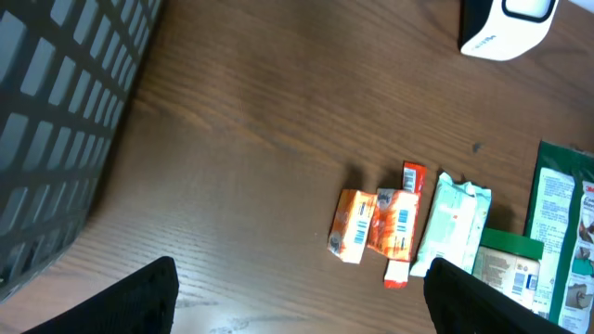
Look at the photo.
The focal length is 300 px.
### Is the packet seen at [355, 208] less than 0.3 m from where the fingers end? (yes/no)
Yes

